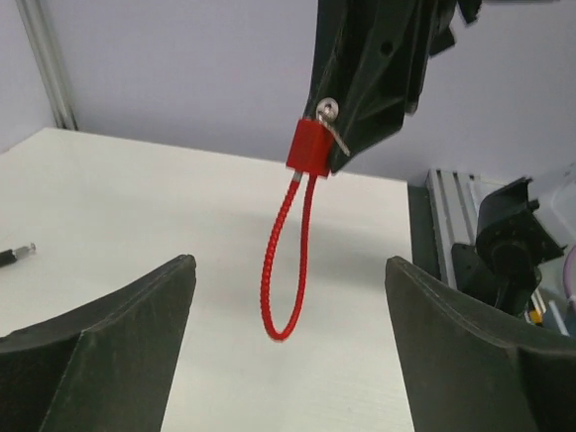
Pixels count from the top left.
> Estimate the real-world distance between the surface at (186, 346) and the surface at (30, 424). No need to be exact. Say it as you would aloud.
fourteen inches
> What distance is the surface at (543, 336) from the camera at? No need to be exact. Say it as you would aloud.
three inches
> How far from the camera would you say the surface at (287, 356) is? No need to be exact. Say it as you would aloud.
fifteen inches
